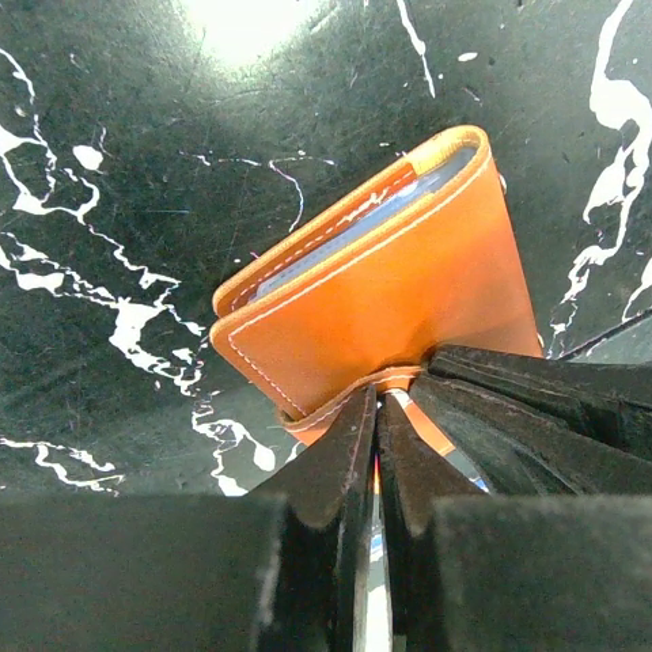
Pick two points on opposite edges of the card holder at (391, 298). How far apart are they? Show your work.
Actual span ≈ 7.9 cm
Edge pixels: (216, 349), (514, 235)
Span in the image = sqrt((514 - 216)^2 + (349 - 235)^2) = 319 px
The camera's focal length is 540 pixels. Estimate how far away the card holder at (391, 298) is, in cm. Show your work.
Distance from the camera = focal length * actual span / span in the image = 540 * 7.9 / 319 = 13.4 cm
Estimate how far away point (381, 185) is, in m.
0.12
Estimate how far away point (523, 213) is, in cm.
15.5
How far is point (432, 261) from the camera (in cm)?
12.9
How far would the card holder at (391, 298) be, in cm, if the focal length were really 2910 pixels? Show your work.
Distance from the camera = focal length * actual span / span in the image = 2910 * 7.9 / 319 = 72.1 cm
